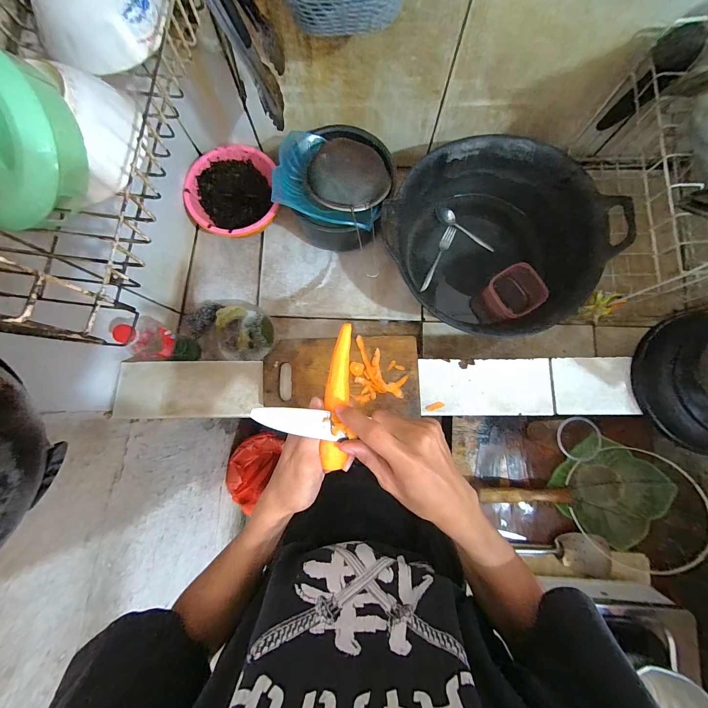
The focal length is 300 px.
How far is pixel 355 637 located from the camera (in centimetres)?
25.7

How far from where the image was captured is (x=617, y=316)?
68.1 cm

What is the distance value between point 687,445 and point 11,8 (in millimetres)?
1123

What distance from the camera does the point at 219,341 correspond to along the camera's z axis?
683mm

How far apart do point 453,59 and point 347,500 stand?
75.2 cm

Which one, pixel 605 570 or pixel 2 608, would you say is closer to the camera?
pixel 2 608

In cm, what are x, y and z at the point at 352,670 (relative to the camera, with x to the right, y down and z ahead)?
(-0.1, 23.8, 22.7)

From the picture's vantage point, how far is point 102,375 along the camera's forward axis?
52.5 centimetres

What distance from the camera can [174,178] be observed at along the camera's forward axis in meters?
0.641

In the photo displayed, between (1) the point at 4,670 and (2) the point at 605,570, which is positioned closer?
(1) the point at 4,670

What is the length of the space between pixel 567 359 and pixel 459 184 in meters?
0.432

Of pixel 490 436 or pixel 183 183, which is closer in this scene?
pixel 183 183

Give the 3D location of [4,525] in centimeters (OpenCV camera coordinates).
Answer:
(-33.2, 16.3, 28.7)

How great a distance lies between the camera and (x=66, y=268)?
45.7 cm

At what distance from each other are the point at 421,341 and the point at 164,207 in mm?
623

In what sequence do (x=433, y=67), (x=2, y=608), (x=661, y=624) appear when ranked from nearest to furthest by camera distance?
(x=2, y=608)
(x=433, y=67)
(x=661, y=624)

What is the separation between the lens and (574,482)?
29.52 inches

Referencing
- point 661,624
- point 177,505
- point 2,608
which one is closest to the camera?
point 2,608

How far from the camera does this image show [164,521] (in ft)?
2.497

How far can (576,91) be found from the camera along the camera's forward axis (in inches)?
22.71

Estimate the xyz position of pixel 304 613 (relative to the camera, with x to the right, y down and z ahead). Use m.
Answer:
(-0.043, 0.225, 0.262)

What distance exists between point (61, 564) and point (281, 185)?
2.480ft

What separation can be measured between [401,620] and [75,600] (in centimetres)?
62.6
